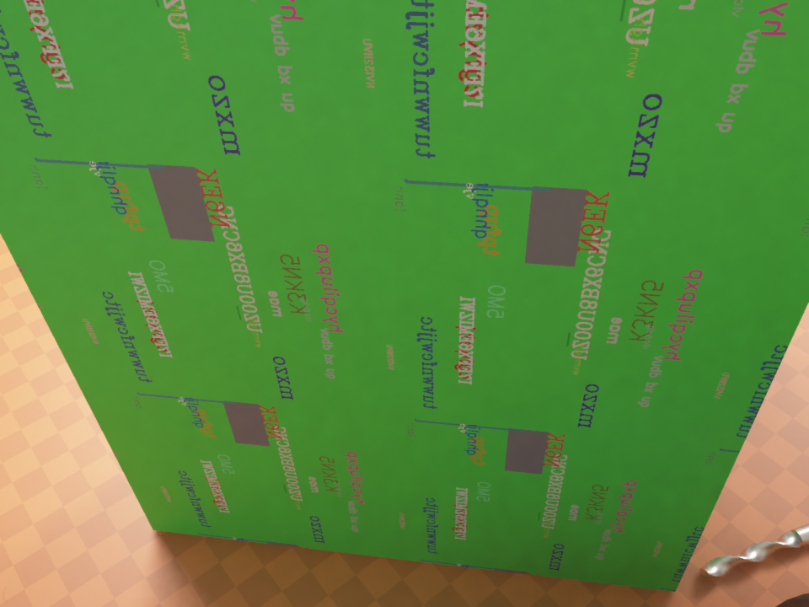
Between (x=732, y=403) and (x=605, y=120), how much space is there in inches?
3.88

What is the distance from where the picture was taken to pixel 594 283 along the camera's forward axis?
0.637 feet

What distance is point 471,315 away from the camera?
0.684 feet

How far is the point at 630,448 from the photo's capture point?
239 mm

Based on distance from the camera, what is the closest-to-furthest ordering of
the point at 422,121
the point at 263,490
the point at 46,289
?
1. the point at 422,121
2. the point at 46,289
3. the point at 263,490

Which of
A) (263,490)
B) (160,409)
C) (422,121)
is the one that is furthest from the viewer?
(263,490)

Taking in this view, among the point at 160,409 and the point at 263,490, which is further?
the point at 263,490

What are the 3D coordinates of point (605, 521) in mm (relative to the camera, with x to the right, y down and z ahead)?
(69, 74, 270)

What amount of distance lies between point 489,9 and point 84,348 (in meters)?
0.163

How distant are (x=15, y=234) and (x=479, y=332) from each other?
127mm

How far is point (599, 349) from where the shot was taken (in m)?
0.210

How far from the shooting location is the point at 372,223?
0.191 metres

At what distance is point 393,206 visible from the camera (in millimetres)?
186

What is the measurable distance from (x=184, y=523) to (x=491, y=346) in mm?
168

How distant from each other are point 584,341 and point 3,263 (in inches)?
14.29

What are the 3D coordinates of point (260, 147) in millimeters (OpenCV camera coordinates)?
(-33, -35, 180)

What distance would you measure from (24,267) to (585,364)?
0.157 metres

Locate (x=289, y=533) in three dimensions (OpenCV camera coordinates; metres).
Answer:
(-0.045, 0.090, 0.308)

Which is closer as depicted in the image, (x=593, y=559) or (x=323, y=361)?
(x=323, y=361)

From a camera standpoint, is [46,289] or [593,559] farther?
[593,559]

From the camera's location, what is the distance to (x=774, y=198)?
170 mm

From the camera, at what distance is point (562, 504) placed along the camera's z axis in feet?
0.873

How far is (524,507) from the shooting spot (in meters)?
0.271
